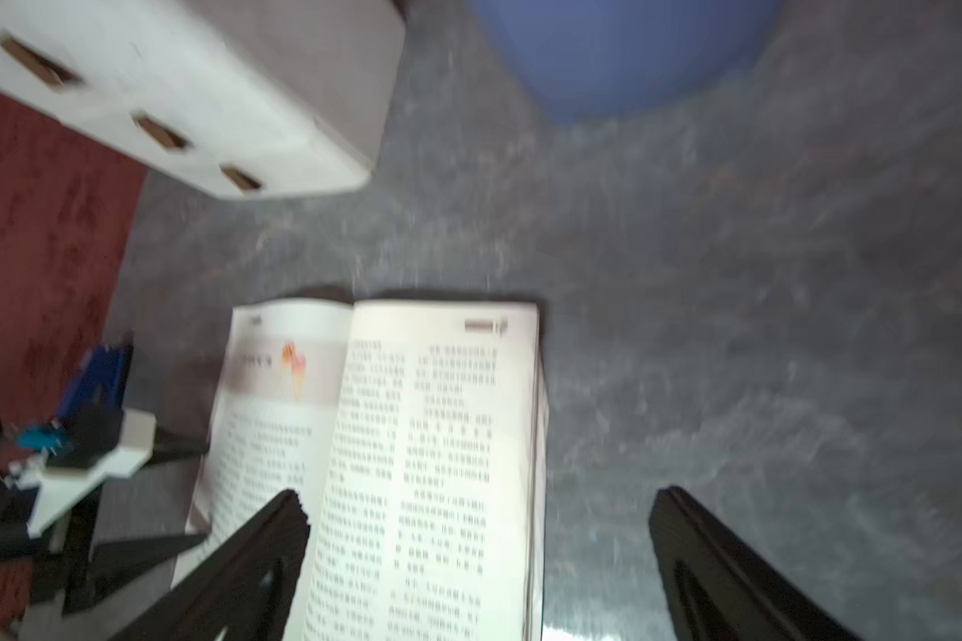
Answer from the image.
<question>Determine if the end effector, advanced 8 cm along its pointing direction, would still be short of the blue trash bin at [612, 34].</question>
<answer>Yes.</answer>
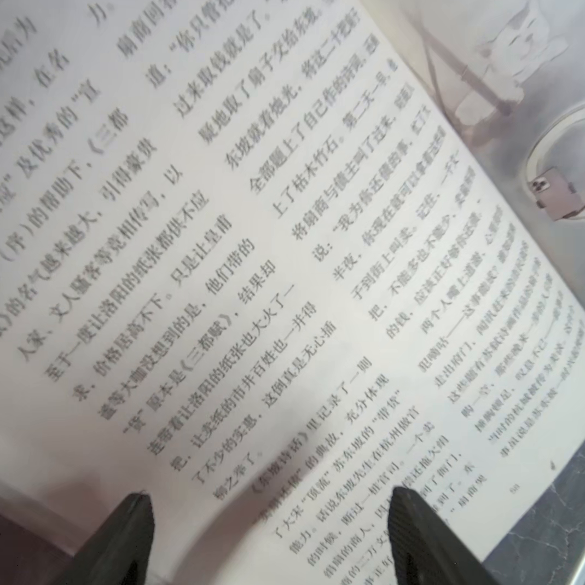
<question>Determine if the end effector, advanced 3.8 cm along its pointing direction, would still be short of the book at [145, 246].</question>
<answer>No.</answer>
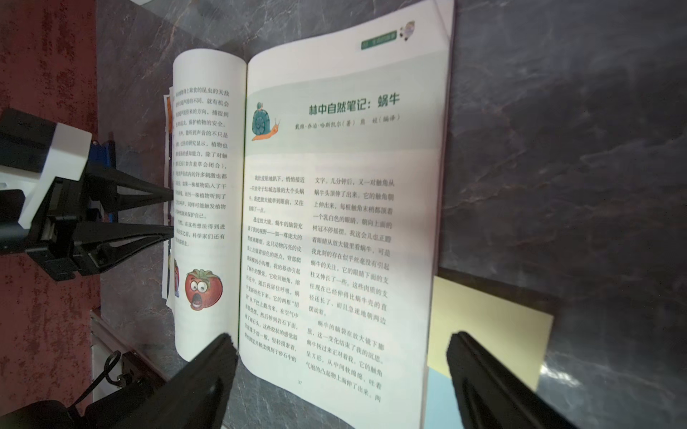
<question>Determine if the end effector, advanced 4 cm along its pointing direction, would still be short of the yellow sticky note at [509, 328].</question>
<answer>No.</answer>
